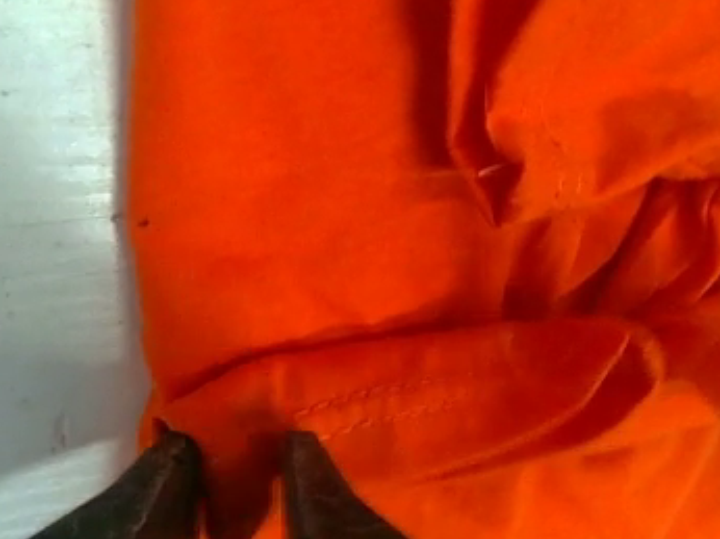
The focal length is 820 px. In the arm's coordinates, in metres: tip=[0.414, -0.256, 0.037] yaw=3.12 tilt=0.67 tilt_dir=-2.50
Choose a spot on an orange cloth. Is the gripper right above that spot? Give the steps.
Orange cloth: at (504, 127)
Going straight down, the gripper lands at: (240, 447)
Error right in the picture ≈ 0.048 m
Error up in the picture ≈ 0.054 m
Picture right, in the arm's axes = (cos(yaw), sin(yaw)) = (cos(3.12), sin(3.12)) = (-1.000, 0.022)
Picture up, in the arm's axes = (-sin(yaw), cos(yaw)) = (-0.022, -1.000)
Move = error right × picture right + error up × picture up = 0.048 × (-1.000, 0.022) + 0.054 × (-0.022, -1.000) = (-0.049, -0.053) m
New position = tip + move = (0.414, -0.256) + (-0.049, -0.053) = (0.365, -0.309) m
Distance to move = √((-0.049)² + (-0.053)²) = 0.072 m
Lined up (within 0.02 m)? 0.072 ≥ 0.02, so no
